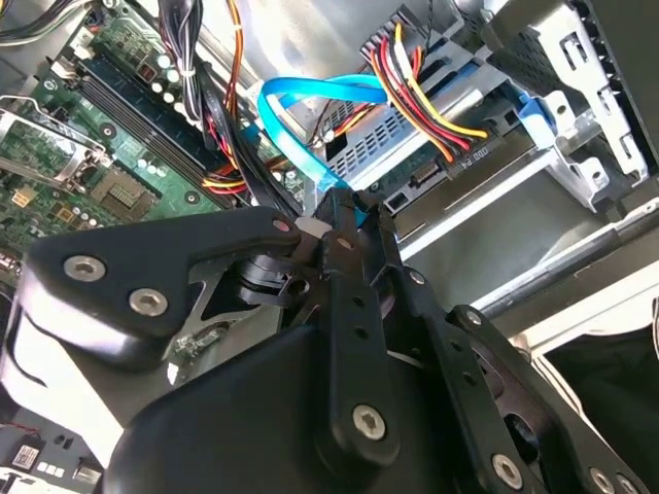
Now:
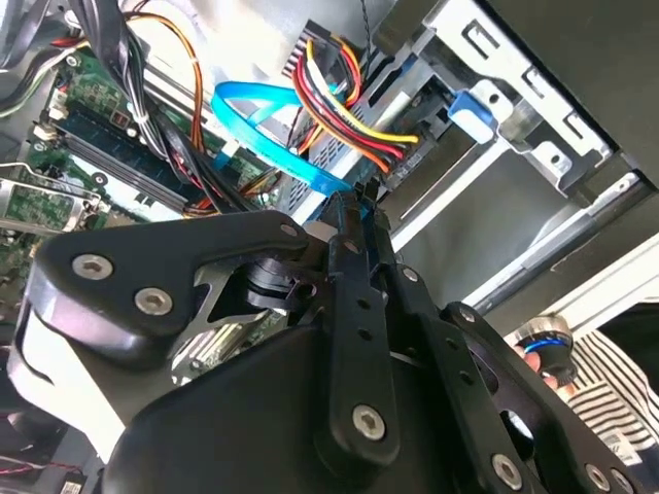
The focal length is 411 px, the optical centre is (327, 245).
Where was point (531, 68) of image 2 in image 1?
[607, 86]
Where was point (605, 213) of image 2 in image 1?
[630, 230]
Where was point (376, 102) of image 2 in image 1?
[434, 97]
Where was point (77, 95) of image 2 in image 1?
[104, 38]
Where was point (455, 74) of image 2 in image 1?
[529, 81]
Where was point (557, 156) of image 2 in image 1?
[598, 173]
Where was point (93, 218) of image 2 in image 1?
[91, 170]
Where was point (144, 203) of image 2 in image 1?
[151, 163]
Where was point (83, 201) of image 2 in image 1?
[86, 150]
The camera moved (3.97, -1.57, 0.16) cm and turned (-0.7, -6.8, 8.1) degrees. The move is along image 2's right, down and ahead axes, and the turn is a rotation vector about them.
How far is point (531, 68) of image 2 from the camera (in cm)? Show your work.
In image 1: (607, 86)
Lens distortion: small
Corrected for the turn = (607, 86) rotated by (0.7, 6.8, -8.1) degrees = (658, 20)
Shift in x = 658 − 531 = 127 px
Pixels from centre = 658 − 327 = 331 px
Depth = (focal length × move right − pixels from centre × move ahead) ÷ shift = (411 × 3.97 − 331 × 0.16) ÷ 127 = (1631.67 − 52.96) ÷ 127 = 1578.71 ÷ 127 = 12.4 cm
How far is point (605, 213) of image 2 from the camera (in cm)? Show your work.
In image 1: (630, 230)
Lens distortion: small
Corrected for the turn = (630, 230) rotated by (0.7, 6.8, -8.1) degrees = (707, 172)
Shift in x = 707 − 605 = 102 px
Pixels from centre = 707 − 327 = 380 px
Depth = (focal length × move right − pixels from centre × move ahead) ÷ shift = (411 × 3.97 − 380 × 0.16) ÷ 102 = (1631.67 − 60.8) ÷ 102 = 1570.87 ÷ 102 = 15.4 cm
